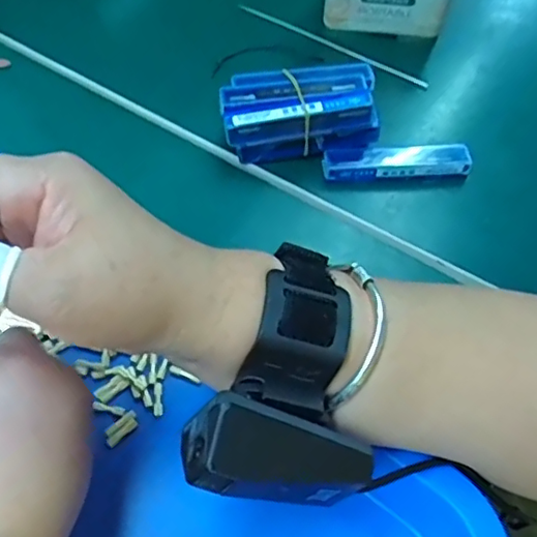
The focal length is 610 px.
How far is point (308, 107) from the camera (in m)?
0.36
